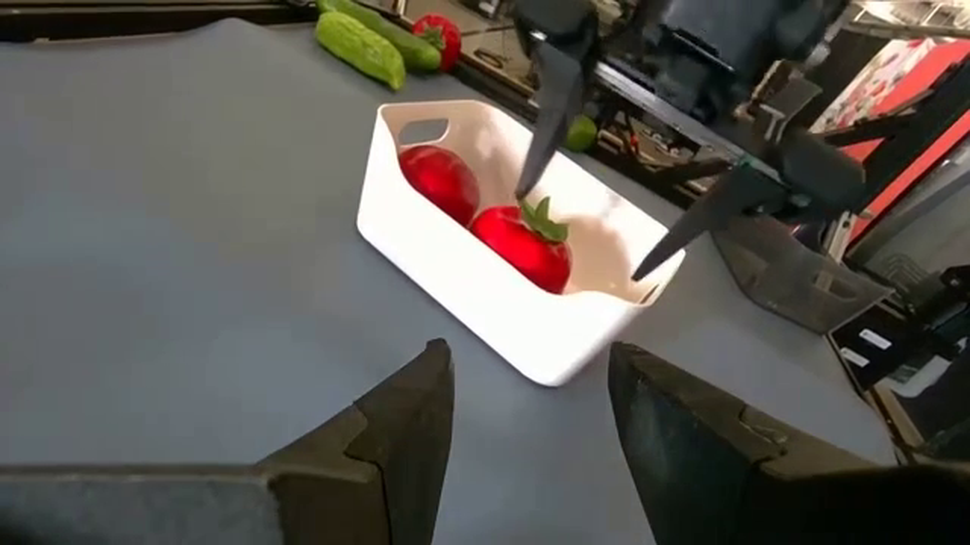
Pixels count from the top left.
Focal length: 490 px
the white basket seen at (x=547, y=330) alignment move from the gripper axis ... right: 21mm, down: 62mm
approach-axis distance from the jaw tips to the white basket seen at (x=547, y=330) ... 144mm
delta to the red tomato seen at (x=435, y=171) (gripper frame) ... left: 44mm, up: 13mm, forward: 213mm
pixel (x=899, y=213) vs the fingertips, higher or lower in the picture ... higher
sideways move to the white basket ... right: 21mm
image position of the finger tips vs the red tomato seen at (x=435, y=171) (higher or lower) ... lower
